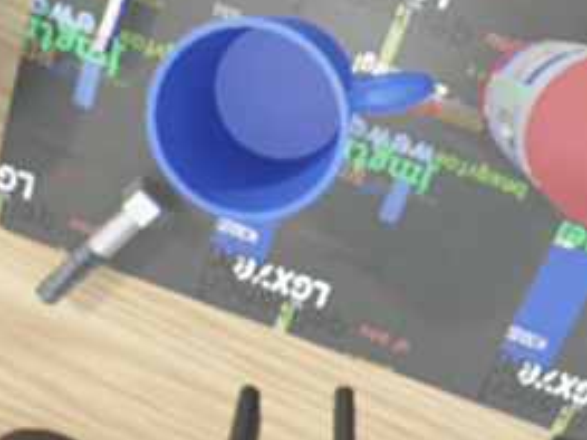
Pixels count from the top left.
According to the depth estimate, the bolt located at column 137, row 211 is 346 mm from the camera.
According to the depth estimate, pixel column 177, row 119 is 277 mm from the camera.
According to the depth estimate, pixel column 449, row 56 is 325 mm from the camera.
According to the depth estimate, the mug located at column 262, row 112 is 343 mm from the camera.
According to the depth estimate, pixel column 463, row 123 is 335 mm from the camera.
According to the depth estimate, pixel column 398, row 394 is 392 mm from the camera.
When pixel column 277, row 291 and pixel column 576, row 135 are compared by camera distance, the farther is pixel column 277, row 291.
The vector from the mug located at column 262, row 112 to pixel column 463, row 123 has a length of 109 mm.
